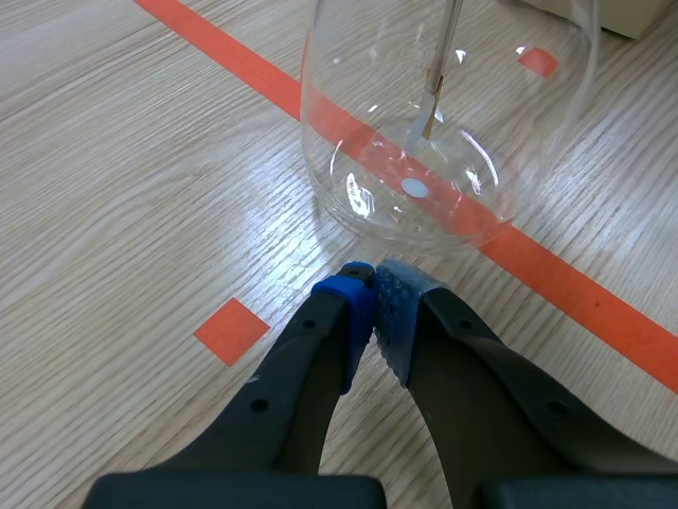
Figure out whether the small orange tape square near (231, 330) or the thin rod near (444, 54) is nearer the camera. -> That would be the thin rod.
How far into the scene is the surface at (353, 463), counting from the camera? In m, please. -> That's 0.130 m.
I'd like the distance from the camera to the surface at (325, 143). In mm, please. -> Looks like 196 mm.
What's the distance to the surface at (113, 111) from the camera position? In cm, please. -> Roughly 20.9 cm.
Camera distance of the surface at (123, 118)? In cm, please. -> 20.7 cm.
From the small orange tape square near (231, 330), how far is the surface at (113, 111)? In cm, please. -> 13.9 cm or so.
